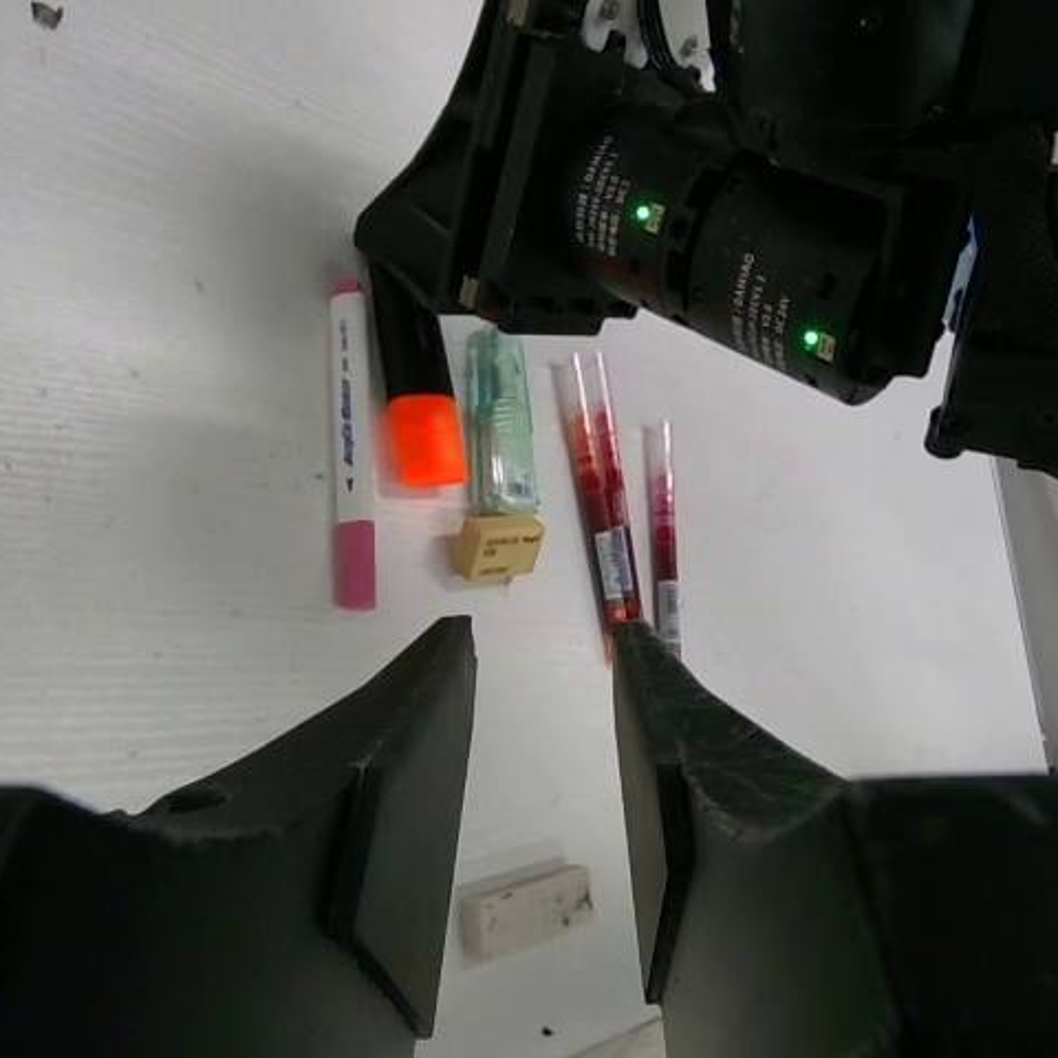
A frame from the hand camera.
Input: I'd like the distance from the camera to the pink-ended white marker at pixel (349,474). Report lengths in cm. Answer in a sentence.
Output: From where the picture was taken, the pink-ended white marker at pixel (349,474) is about 30.1cm away.
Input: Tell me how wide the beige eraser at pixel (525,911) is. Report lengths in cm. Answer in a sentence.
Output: The span of the beige eraser at pixel (525,911) from edge to edge is 2.7cm.
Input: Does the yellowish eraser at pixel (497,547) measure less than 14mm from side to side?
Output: No.
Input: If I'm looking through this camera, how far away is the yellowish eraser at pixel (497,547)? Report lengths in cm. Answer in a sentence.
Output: The estimated depth of the yellowish eraser at pixel (497,547) from the camera is 32.6cm.
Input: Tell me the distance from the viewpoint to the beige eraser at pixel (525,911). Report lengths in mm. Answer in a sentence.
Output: Relative to the camera, the beige eraser at pixel (525,911) sits at a depth of 312mm.
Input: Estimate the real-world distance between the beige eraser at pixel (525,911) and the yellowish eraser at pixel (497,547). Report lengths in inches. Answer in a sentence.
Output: The yellowish eraser at pixel (497,547) lies at a distance from the beige eraser at pixel (525,911) of about 5.2in.
